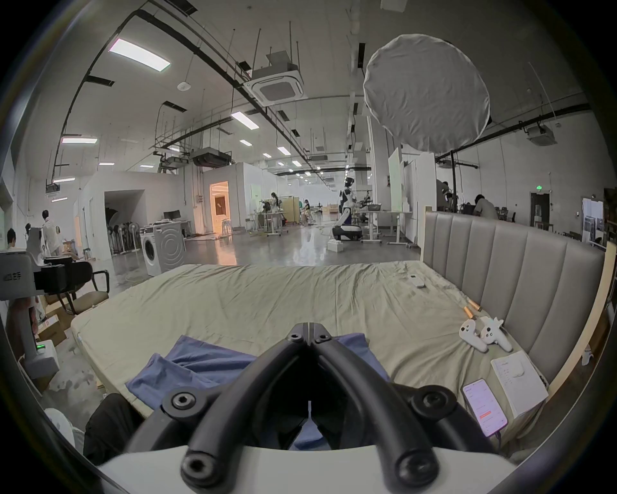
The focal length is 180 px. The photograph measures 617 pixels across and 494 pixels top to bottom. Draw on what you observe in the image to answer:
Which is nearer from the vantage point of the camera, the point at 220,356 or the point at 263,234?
the point at 220,356

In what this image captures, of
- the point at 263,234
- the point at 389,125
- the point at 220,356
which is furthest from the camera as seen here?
the point at 263,234

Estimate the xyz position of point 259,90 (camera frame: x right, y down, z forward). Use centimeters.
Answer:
(-92.8, -294.7, 252.2)

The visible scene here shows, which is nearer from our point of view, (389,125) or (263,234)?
(389,125)

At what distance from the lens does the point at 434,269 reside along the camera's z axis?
90.7 cm

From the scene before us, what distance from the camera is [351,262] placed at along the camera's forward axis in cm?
269.4

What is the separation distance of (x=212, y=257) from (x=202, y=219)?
4.569 m

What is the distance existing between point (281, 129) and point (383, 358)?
282.06 inches

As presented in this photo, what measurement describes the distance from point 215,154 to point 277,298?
7290mm

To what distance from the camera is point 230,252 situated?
398.3cm

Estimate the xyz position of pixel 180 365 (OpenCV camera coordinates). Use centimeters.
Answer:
(-36.6, 33.6, 36.3)

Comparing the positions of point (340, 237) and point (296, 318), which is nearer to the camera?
point (296, 318)

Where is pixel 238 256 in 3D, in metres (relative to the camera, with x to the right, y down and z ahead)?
(-1.458, 0.194, 3.615)

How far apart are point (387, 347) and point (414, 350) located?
0.272ft

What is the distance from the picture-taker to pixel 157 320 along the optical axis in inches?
21.72

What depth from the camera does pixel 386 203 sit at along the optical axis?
212.04 inches

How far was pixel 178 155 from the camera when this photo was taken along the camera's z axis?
18.910ft

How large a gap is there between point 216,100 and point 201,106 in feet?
2.291

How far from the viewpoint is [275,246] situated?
4.282 m

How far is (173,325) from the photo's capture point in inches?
21.30

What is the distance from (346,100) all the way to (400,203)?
481.5 centimetres

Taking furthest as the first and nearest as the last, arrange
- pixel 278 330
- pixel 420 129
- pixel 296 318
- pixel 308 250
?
pixel 308 250
pixel 420 129
pixel 296 318
pixel 278 330

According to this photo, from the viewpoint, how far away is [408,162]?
3.520 meters
